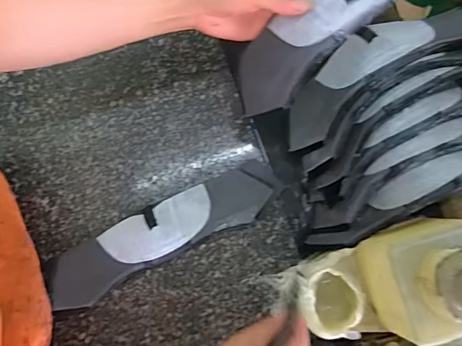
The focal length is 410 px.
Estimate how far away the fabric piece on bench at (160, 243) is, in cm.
53.2
